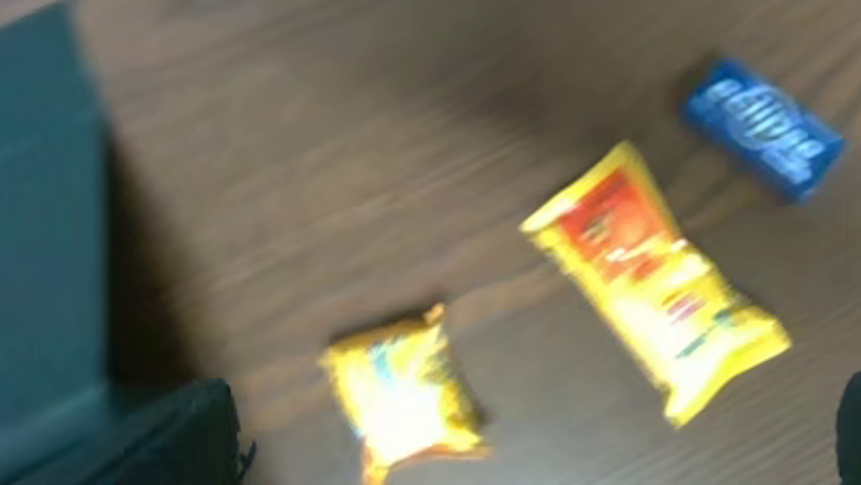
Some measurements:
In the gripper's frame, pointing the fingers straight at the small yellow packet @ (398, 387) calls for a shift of 6.0 cm to the left and 14.8 cm down.
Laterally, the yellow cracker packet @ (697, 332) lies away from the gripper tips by 7.8 cm to the right.
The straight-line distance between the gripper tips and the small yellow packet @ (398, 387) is 23.8 cm.
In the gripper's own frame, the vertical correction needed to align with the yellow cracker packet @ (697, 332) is 12.8 cm down.
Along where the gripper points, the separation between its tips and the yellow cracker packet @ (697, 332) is 19.3 cm.
